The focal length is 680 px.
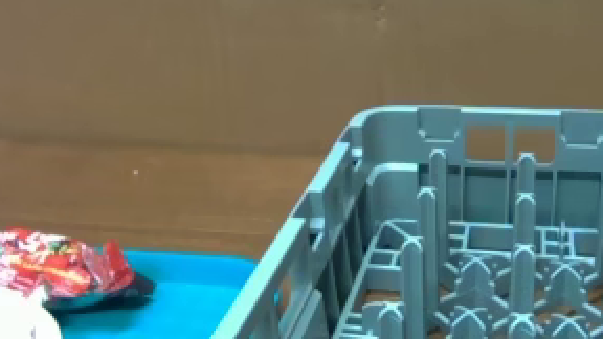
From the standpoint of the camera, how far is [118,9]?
0.681m

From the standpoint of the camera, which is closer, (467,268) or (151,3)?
(467,268)

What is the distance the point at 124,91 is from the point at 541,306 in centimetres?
48.6

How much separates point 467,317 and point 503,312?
0.141ft

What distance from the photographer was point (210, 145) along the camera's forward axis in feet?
2.329

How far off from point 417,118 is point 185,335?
0.203m

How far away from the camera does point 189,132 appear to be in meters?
0.711

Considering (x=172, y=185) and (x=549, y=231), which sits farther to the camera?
(x=172, y=185)

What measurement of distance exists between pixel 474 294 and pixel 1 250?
1.054ft

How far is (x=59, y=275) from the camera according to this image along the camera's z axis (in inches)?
18.11

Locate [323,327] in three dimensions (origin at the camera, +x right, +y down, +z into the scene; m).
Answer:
(0.012, 0.082, 0.352)

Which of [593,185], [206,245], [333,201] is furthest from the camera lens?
[206,245]

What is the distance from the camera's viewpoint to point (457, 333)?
1.174 ft

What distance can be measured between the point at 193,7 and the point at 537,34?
0.316 metres

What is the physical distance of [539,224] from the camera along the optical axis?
454 millimetres

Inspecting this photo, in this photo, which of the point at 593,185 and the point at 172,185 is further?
the point at 172,185

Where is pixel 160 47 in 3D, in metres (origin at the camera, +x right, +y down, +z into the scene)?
(-0.135, -0.119, 0.683)

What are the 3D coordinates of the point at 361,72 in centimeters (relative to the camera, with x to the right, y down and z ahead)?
(5.7, -9.0, 62.7)

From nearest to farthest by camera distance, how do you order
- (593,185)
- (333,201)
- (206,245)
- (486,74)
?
(333,201), (593,185), (206,245), (486,74)

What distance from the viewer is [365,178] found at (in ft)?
1.483

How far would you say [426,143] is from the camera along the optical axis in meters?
0.456

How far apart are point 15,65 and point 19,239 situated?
313 millimetres

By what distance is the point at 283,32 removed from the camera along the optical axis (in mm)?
635
